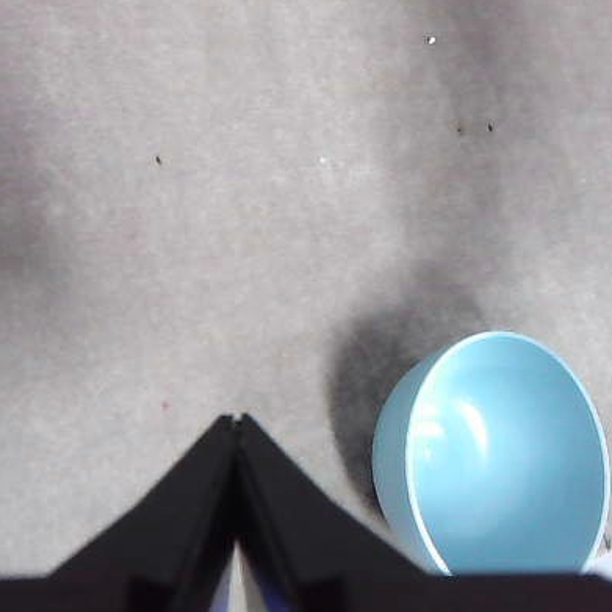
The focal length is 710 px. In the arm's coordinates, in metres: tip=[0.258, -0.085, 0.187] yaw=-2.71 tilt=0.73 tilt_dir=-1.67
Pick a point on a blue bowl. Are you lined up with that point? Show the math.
Blue bowl: pixel (489, 450)
Going straight down, the gripper lands at: (50, 473)
Gap right in the image ≈ 0.226 m
Gap up in the image ≈ 0.012 m
Image right, in the arm's axes = (cos(yaw), sin(yaw)) = (cos(-2.71), sin(-2.71)) = (-0.908, -0.418)
Image up, in the arm's axes = (-sin(yaw), cos(yaw)) = (0.418, -0.908)
Move = gap right · image right + gap up · image up = 0.226 · (-0.908, -0.418) + 0.012 · (0.418, -0.908) = (-0.200, -0.105) m
Goal = tip + move = (0.258, -0.085) + (-0.200, -0.105) = (0.058, -0.190) m
Distance to move = √((-0.200)² + (-0.105)²) = 0.226 m
Lined up (within 0.02 m)? 0.226 ≥ 0.02, so no
